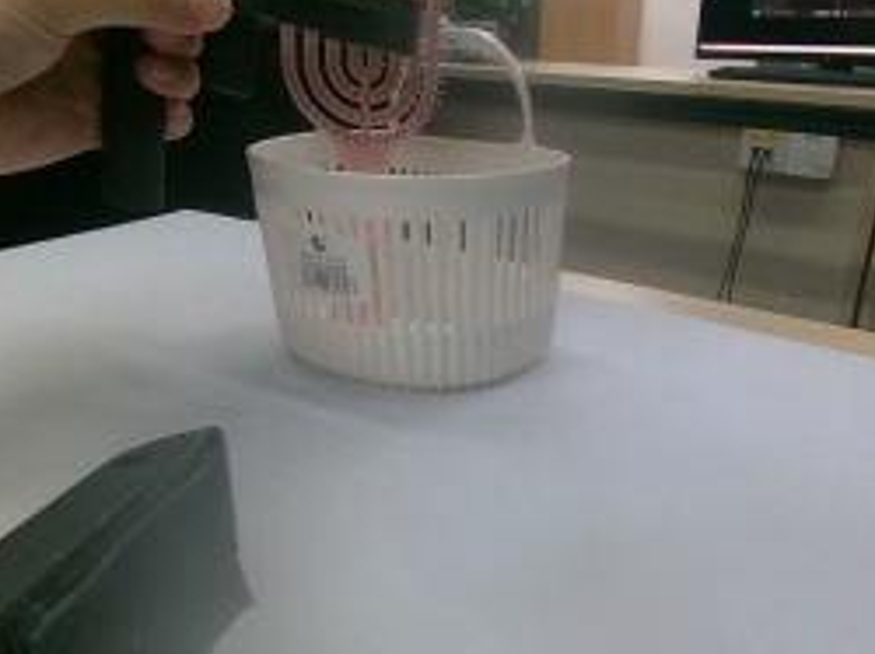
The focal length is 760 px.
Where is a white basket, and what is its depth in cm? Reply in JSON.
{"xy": [414, 253], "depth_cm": 32.5}
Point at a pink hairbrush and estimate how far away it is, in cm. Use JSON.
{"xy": [362, 89], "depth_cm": 32.9}
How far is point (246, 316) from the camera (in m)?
0.446
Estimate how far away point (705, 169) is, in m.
1.496
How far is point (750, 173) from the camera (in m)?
1.457
